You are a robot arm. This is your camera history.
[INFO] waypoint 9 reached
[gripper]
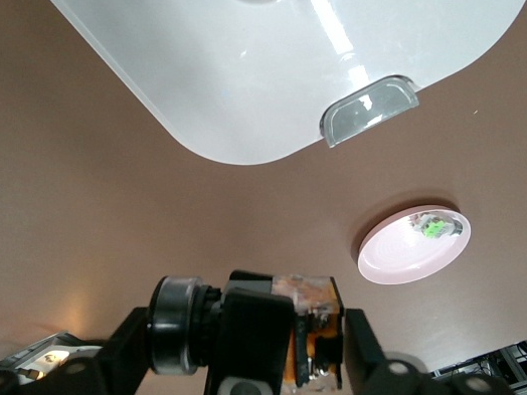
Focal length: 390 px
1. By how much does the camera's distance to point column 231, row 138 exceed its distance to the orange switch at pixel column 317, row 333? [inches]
4.3
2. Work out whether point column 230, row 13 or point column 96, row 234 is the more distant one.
point column 96, row 234
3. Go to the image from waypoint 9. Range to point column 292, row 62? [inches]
8.7
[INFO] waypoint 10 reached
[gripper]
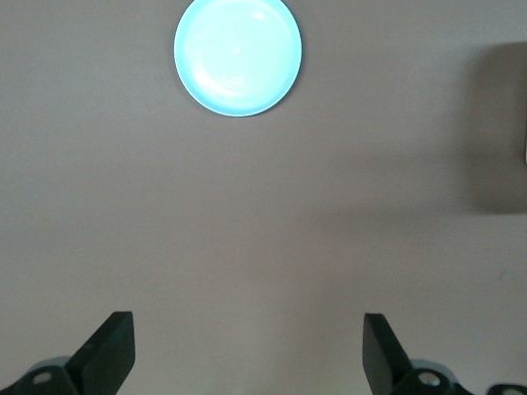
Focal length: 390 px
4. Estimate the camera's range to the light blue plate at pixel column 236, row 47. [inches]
22.3
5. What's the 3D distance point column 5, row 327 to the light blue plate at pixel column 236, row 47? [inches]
24.5
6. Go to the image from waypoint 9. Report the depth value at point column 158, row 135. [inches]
16.5
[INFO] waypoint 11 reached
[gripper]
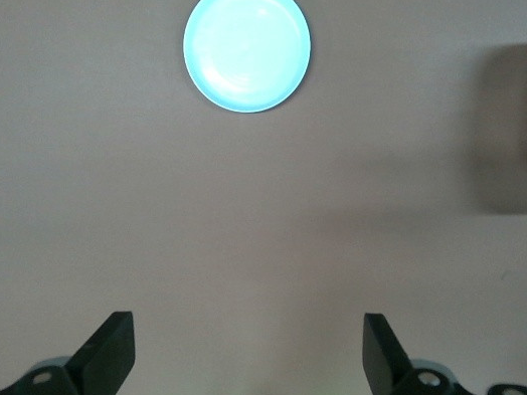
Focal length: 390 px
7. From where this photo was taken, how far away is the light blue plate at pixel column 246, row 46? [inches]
22.4
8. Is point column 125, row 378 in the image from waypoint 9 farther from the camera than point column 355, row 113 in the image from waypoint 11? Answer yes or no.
no
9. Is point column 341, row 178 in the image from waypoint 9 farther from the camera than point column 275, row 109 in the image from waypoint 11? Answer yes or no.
no
